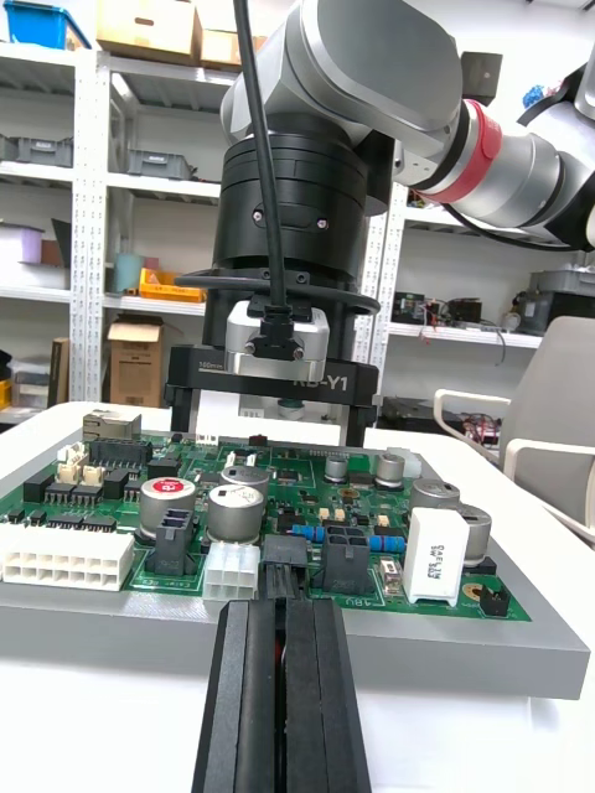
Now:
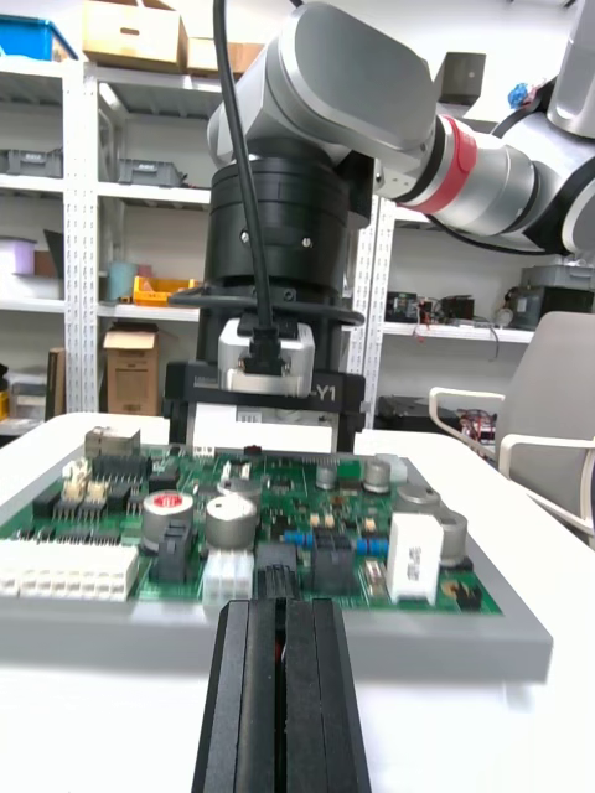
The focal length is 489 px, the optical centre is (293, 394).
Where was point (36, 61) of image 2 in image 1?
[49, 49]
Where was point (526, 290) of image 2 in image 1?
[534, 295]
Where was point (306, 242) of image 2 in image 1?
[322, 223]
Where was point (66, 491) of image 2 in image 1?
[60, 474]
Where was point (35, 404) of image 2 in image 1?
[38, 393]
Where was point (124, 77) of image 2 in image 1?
[137, 67]
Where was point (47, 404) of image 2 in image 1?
[50, 394]
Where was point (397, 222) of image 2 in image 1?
[406, 222]
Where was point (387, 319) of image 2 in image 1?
[393, 319]
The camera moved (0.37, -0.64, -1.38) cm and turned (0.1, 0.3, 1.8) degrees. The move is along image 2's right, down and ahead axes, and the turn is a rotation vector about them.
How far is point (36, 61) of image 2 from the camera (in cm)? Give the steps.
Same point in image 1: (49, 49)
Lens distortion: too large to triangulate
Estimated depth ≈ 213.6 cm
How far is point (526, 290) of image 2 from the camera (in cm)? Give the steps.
Same point in image 1: (534, 295)
Lens distortion: small
Without the rotation = (534, 295) rotated by (-0.1, -0.3, -1.8) degrees = (528, 289)
Shift in x = 528 − 526 = 2 px, too small to triangulate
Estimated depth ≈ 277.0 cm
